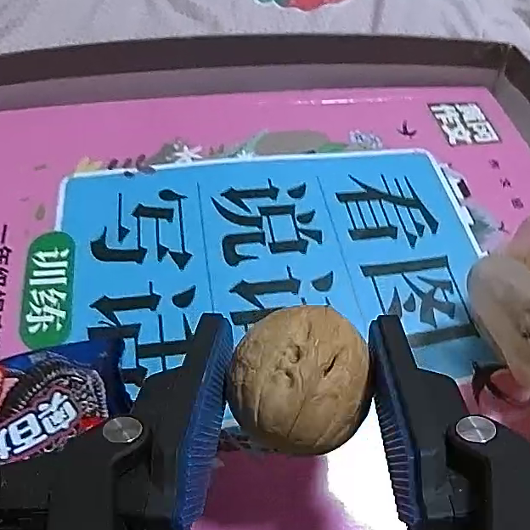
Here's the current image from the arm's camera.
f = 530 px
[request] Which would a vertical shutter slit moving right-to-left across the frame expose first, the walnut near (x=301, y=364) or the small blue snack packet near (x=18, y=407)?
[A] the small blue snack packet [B] the walnut
[reply] B
[request] Suppose the small blue snack packet near (x=18, y=407) leans over sideways onto the walnut. Which side of the small blue snack packet near (x=18, y=407) should be propped, left or right, camera's view?
[A] left [B] right
[reply] B
